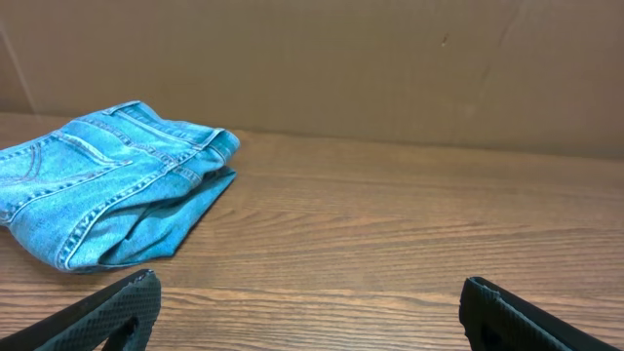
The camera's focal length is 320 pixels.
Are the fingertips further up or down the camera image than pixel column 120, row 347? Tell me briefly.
In the camera image, the fingertips appear further up.
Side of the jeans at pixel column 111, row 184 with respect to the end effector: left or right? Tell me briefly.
It's left for the jeans.
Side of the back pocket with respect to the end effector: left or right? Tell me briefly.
It's left for the back pocket.
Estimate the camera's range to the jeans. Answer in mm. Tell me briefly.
Somewhere near 309 mm.
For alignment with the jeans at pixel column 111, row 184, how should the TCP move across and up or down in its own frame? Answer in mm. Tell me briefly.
Move 198 mm to the left and 71 mm down.
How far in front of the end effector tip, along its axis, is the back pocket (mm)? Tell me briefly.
250 mm ahead.
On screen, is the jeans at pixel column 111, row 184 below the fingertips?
No.
